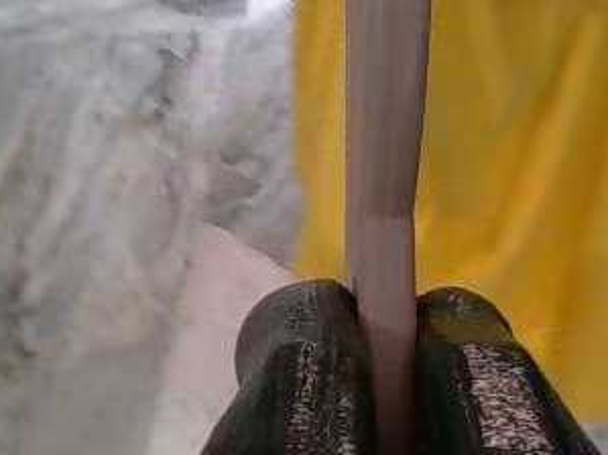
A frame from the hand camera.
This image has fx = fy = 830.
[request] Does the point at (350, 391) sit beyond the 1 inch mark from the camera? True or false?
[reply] True.
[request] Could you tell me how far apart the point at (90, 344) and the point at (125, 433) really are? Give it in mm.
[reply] About 129 millimetres, straight-line.
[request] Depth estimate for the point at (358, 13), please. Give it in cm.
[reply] It's about 8.6 centimetres away.
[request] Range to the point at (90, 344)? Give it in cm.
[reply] 93.9 centimetres.
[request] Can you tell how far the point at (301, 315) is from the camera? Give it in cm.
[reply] It's 8.1 centimetres away.
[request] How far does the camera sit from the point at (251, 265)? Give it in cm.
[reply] Maybe 100.6 centimetres.
